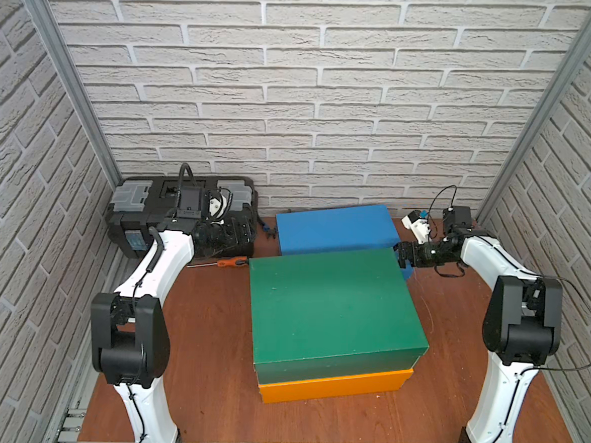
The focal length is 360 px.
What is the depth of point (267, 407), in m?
0.848
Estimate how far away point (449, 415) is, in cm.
84.0
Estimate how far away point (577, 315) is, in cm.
85.1
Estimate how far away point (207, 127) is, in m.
1.019
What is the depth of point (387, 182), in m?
1.171
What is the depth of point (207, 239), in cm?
74.2
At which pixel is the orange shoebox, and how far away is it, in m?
(366, 383), 0.782 m
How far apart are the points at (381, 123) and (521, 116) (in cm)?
37.4
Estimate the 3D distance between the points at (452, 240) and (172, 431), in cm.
67.4
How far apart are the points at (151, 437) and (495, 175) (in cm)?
116.5
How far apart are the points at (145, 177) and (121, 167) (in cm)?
7.4
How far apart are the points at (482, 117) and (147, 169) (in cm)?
97.5
